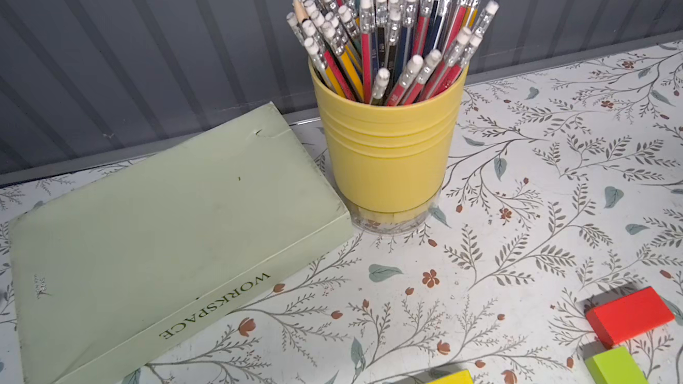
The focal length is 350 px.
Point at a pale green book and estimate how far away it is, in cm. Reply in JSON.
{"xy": [145, 254], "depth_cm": 30.5}
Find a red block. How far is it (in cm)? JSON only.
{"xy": [631, 316], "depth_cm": 29.0}
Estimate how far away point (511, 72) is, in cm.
48.9
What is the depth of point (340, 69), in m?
0.240
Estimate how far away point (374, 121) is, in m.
0.229
